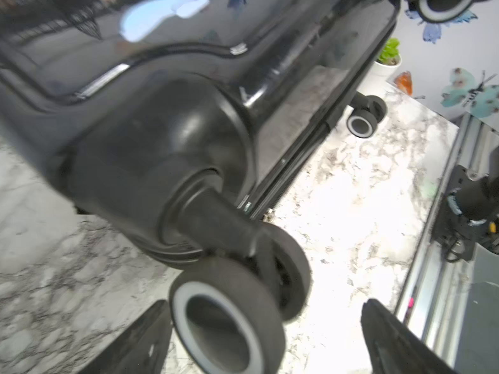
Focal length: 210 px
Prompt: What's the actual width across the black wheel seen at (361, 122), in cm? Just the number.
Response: 5.2

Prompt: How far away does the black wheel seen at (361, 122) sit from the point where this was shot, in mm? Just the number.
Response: 374

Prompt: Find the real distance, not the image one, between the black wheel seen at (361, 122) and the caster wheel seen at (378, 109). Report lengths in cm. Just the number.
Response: 3.6

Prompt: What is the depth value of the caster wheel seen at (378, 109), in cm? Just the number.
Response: 37.2

